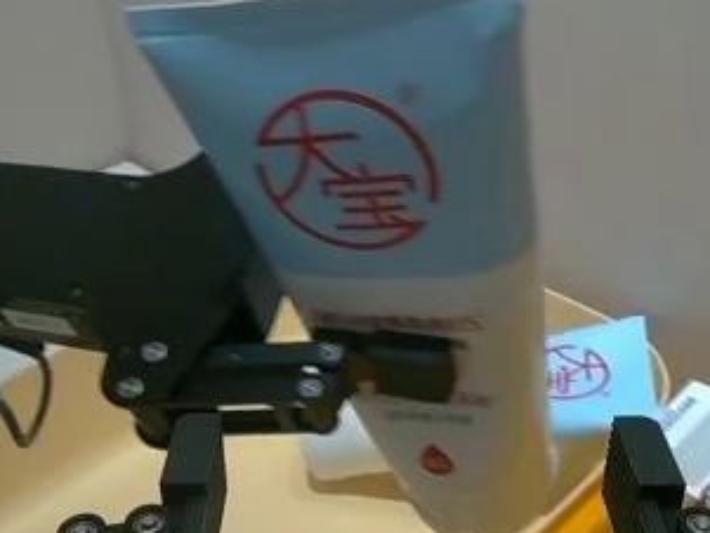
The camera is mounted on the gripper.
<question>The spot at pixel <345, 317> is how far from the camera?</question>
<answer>Estimated at 8.5 inches.</answer>
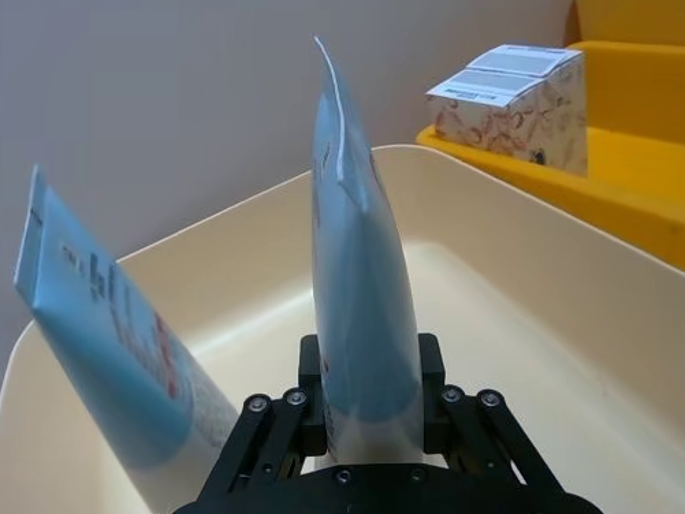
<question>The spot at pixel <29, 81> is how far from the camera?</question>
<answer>Estimated at 10.0 inches.</answer>
